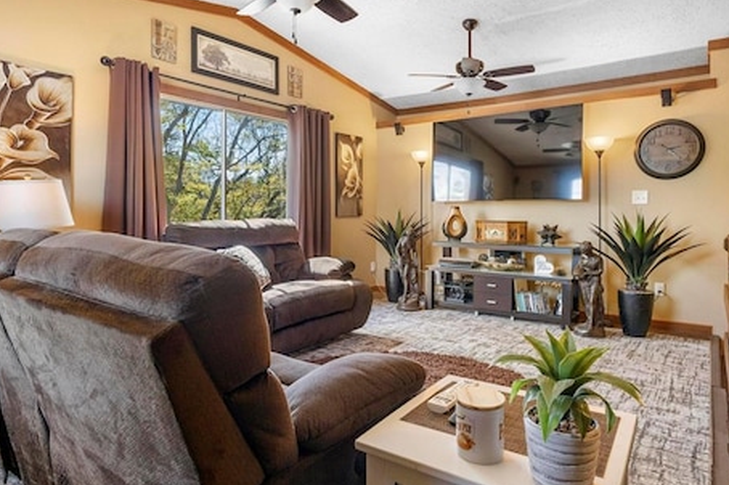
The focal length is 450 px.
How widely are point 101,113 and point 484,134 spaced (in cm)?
374

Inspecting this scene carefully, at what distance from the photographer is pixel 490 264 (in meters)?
4.88

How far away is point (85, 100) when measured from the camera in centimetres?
339

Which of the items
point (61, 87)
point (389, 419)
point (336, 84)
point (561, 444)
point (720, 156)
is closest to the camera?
point (561, 444)

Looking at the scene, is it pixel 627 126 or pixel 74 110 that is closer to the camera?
pixel 74 110

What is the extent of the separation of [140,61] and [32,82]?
816mm

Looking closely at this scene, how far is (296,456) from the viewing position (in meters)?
1.10

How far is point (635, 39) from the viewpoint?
3980 mm

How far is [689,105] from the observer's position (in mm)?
4097

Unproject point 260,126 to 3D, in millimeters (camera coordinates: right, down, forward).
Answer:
(-1114, -1260, 4809)

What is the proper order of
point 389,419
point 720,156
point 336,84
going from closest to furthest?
point 389,419, point 720,156, point 336,84

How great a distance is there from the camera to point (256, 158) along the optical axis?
479cm

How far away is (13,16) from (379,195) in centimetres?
422

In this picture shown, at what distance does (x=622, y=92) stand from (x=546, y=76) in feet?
2.61

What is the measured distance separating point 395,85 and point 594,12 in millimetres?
2474

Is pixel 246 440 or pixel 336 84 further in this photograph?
pixel 336 84

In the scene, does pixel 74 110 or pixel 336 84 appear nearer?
pixel 74 110

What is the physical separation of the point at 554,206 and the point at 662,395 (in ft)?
8.03

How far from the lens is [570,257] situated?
4.72 meters

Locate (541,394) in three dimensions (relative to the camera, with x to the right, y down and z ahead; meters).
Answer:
(0.35, 0.30, 0.92)

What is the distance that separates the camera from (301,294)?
11.2 feet

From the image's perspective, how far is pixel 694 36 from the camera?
12.7 ft

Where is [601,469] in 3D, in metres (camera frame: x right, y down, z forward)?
(0.53, 0.50, 1.03)
